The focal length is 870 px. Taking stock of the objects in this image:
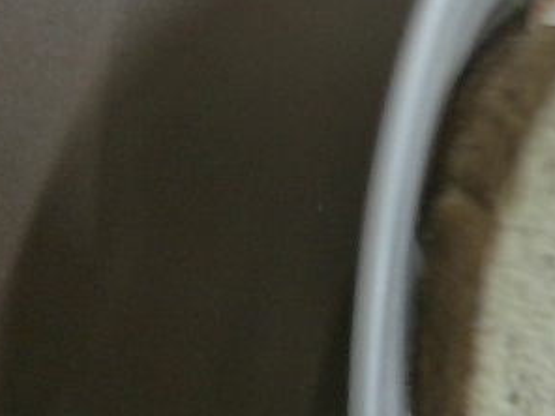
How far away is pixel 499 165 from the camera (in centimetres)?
14.0

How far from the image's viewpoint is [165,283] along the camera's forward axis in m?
0.148

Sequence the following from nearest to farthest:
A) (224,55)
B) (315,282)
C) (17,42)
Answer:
(17,42)
(224,55)
(315,282)

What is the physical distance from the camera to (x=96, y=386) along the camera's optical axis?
0.461 feet

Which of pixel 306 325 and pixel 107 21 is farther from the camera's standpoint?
pixel 306 325

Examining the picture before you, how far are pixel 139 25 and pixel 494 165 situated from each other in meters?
0.062

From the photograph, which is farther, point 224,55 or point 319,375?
point 319,375

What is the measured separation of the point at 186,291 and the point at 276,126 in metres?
0.036

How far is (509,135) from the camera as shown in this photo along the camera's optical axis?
0.140 meters

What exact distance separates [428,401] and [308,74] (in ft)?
0.217

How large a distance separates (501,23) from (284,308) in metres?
0.068

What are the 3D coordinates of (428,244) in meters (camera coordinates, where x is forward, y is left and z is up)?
(0.144, -0.025, -0.006)

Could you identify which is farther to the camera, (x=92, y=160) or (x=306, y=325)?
(x=306, y=325)

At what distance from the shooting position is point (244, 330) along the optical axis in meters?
0.162

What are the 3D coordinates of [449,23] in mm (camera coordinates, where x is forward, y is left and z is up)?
(151, -30, 33)

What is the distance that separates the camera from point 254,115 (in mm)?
160

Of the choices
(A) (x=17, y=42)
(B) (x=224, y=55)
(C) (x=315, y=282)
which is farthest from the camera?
(C) (x=315, y=282)

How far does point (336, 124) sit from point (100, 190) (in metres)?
0.057

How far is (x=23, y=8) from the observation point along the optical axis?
0.420 feet

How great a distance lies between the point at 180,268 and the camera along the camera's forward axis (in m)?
0.150

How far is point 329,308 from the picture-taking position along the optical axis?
0.178 m

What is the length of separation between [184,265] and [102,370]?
0.022 m

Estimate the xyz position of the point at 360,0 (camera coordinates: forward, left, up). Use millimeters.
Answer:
(179, -17, 43)
